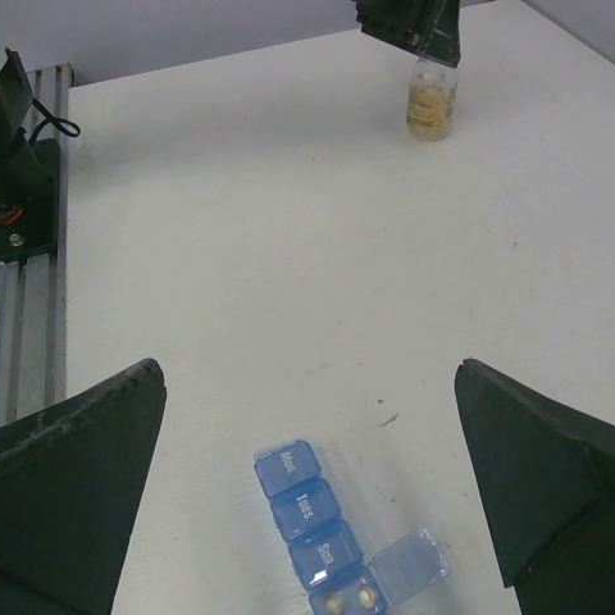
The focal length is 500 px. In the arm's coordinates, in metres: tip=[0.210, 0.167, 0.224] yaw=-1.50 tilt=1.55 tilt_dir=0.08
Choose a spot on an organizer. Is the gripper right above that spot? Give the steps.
Organizer: pixel (311, 513)
Where the gripper would land: (332, 535)
Gap right in the image ≈ -0.012 m
Gap up in the image ≈ 0.012 m
Image right, in the arm's axes = (cos(yaw), sin(yaw)) = (cos(-1.50), sin(-1.50)) = (0.071, -0.997)
Image up, in the arm's axes = (-sin(yaw), cos(yaw)) = (0.997, 0.071)
Move = gap right × image right + gap up × image up = -0.012 × (0.071, -0.997) + 0.012 × (0.997, 0.071) = (0.011, 0.013) m
Target = tip + move = (0.210, 0.167) + (0.011, 0.013) = (0.221, 0.180) m
Length of the move = √(0.011² + 0.013²) = 0.017 m
Lined up (within 0.02 m)? 0.017 < 0.02, so yes
